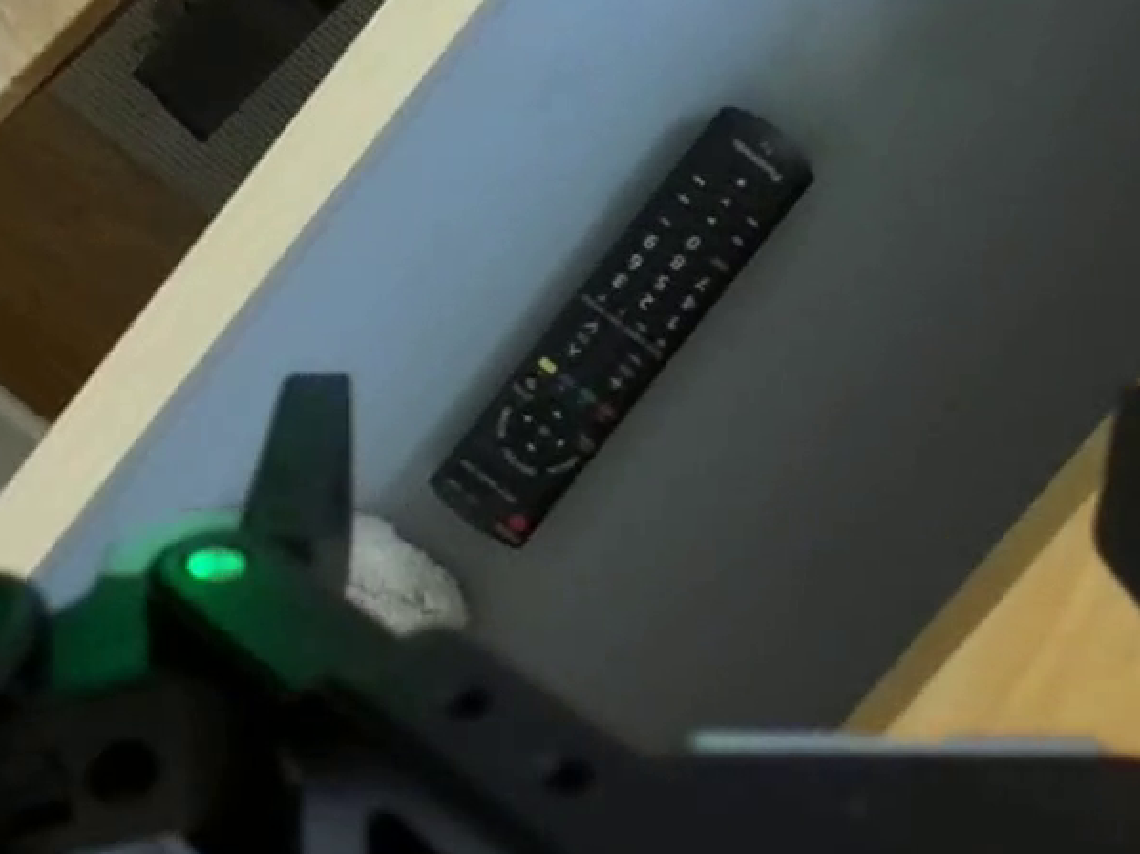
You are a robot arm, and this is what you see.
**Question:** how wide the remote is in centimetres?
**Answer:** 5 centimeters.

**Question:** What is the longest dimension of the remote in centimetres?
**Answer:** 21 centimeters.

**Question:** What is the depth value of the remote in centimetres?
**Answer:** 59 centimeters.

